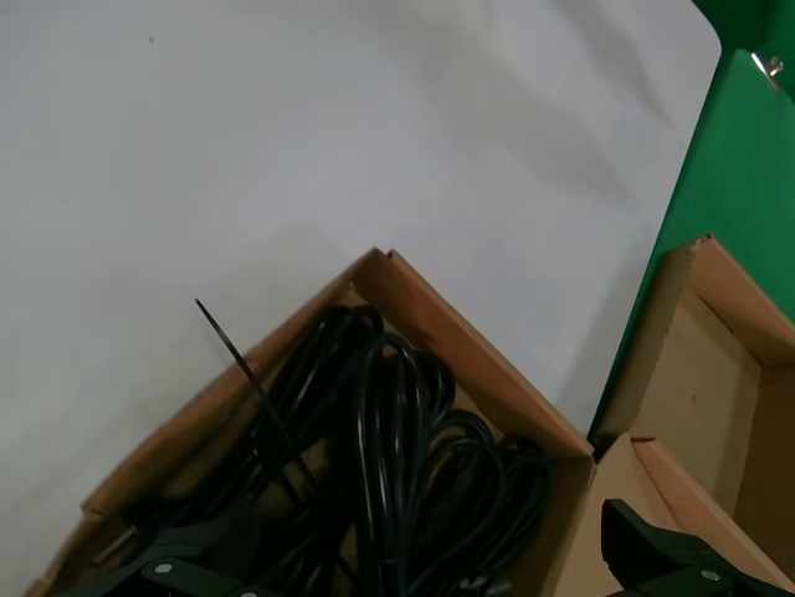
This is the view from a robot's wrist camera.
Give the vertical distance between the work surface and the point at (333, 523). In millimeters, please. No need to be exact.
Its height is 21 millimeters.
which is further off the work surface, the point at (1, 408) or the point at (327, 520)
The point at (327, 520) is higher.
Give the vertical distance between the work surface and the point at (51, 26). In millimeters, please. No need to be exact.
Its height is 0 millimeters.
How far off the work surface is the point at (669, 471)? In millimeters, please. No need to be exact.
Its height is 46 millimeters.
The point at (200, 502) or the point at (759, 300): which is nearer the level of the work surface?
The point at (200, 502) is lower.
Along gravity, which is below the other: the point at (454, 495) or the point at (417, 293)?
The point at (454, 495) is lower.
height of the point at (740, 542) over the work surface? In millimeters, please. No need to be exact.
It's 51 millimeters up.
